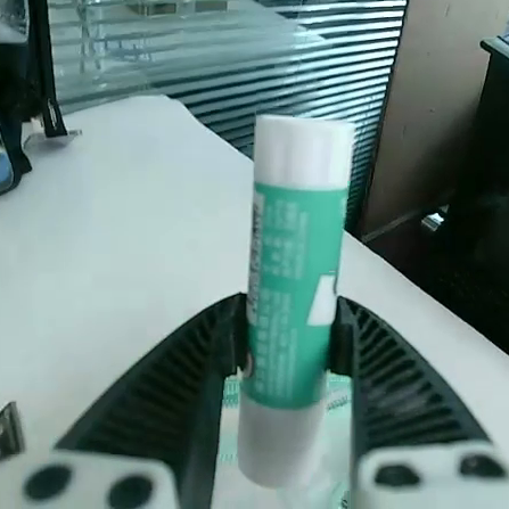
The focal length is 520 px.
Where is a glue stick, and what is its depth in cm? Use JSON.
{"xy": [301, 155], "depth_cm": 11.8}
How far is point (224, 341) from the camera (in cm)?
11.8
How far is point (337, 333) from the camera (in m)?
0.129
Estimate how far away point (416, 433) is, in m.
0.089
